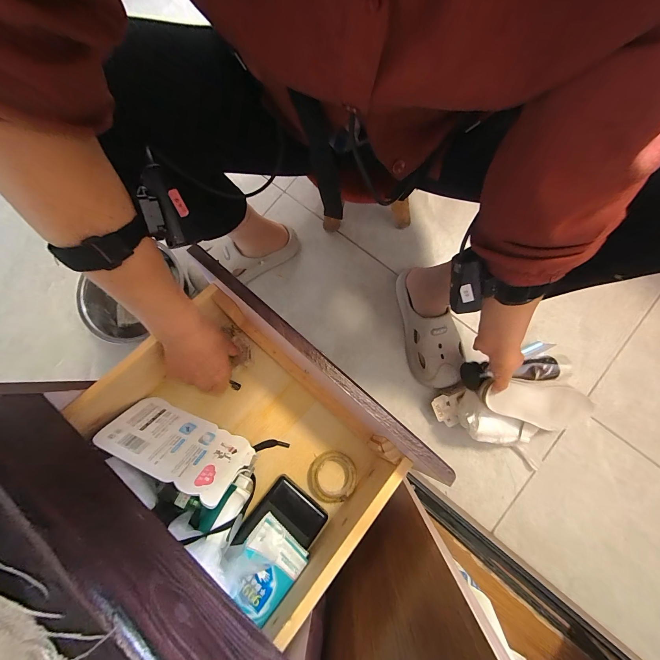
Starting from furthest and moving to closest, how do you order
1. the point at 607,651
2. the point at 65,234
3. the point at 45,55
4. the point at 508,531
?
the point at 508,531, the point at 607,651, the point at 65,234, the point at 45,55

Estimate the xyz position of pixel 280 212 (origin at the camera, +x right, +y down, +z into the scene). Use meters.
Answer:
(-0.114, -0.271, 0.649)

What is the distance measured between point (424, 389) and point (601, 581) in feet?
1.460

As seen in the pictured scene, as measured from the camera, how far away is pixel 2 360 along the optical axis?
1.982 feet

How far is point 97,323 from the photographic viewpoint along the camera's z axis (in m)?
0.566

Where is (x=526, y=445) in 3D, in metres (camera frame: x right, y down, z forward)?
(0.378, 0.223, 0.543)

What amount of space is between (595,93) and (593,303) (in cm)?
58.6

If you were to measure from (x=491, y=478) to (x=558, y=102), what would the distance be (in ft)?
1.928

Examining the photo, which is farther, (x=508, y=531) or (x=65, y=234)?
(x=508, y=531)

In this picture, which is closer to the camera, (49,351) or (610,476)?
(610,476)

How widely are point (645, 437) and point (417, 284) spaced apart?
0.529m

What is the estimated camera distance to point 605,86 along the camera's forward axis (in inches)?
6.45

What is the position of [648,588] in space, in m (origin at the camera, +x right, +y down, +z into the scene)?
(0.572, 0.463, 0.507)

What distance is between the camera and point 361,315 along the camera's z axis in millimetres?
619

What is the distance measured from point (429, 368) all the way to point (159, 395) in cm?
44.9

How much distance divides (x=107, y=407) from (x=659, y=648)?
37.45 inches

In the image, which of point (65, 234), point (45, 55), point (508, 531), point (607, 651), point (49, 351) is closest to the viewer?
point (45, 55)

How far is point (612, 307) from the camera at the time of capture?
594mm

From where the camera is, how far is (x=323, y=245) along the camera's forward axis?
0.644 m

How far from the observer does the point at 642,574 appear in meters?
0.504

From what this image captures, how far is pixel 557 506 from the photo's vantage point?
1.719 feet

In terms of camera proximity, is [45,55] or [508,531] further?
[508,531]

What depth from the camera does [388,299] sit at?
0.616 m
